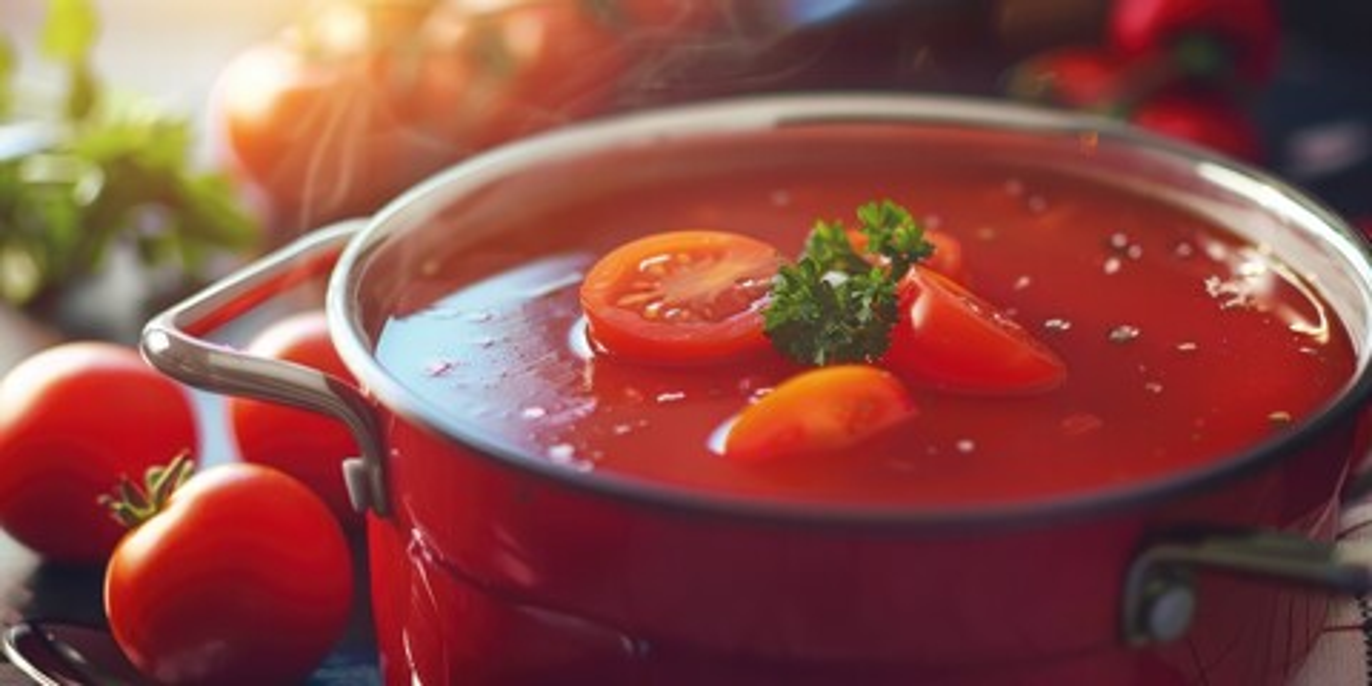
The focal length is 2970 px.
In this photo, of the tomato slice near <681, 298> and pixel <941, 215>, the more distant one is pixel <941, 215>.
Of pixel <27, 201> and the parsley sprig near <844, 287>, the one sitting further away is pixel <27, 201>.
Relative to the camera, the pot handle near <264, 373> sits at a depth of 70 centimeters.
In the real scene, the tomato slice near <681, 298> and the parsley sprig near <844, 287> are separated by 5 centimeters, point to point.
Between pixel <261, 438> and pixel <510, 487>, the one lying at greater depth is pixel <261, 438>.
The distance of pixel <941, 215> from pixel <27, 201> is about 32 centimeters.
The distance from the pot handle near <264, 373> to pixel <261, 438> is 15 centimeters.
